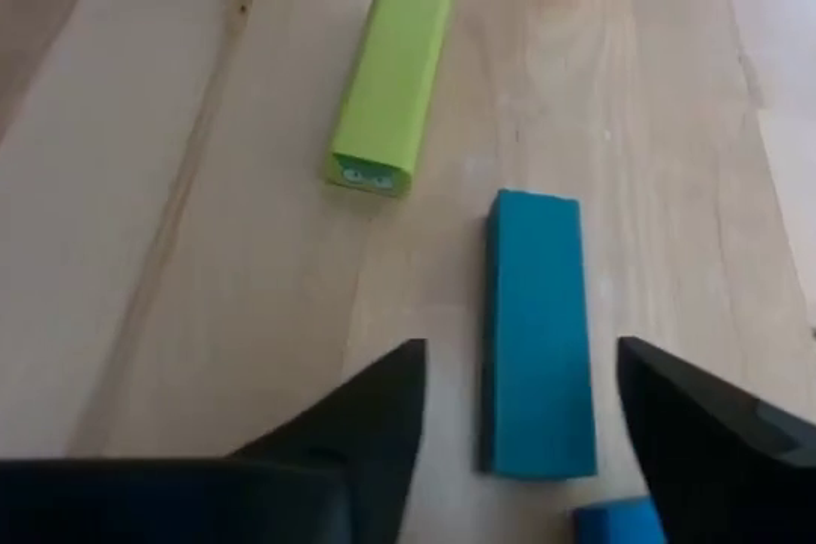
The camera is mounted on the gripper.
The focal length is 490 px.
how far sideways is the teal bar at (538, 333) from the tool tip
right 6 mm

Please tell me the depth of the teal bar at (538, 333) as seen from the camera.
119 mm

